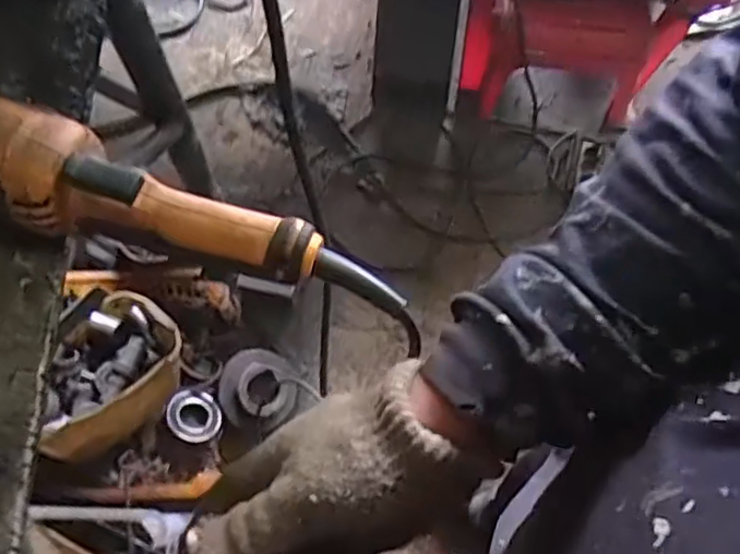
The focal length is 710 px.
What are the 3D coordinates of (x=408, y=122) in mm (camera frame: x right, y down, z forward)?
(78, -309, 1414)

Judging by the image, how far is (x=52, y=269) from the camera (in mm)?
394

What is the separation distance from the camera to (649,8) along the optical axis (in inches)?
49.13

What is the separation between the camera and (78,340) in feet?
3.661

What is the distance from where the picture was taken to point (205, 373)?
1216 mm

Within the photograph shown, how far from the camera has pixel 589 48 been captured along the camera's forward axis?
1.281 metres

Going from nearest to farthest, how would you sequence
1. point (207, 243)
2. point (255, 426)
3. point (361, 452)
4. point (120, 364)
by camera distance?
point (361, 452) → point (207, 243) → point (120, 364) → point (255, 426)

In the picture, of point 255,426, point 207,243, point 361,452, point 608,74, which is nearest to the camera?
point 361,452

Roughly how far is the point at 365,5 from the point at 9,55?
1153 mm

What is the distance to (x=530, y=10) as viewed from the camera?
1.207 meters

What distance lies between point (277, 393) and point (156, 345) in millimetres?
225

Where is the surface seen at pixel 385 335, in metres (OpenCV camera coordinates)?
(0.029, 0.107, 1.289)

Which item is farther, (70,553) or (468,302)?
(70,553)

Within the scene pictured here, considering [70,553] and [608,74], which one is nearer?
[70,553]

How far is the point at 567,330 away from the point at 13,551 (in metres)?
0.283

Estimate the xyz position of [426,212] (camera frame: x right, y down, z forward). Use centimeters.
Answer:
(10.8, -12.5, 135.3)

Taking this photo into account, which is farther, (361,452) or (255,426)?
(255,426)

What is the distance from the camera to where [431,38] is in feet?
4.629

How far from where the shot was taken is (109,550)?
98.7 centimetres

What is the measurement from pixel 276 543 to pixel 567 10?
1.162m

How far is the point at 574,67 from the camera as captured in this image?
1313 millimetres

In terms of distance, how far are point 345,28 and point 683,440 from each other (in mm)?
1395
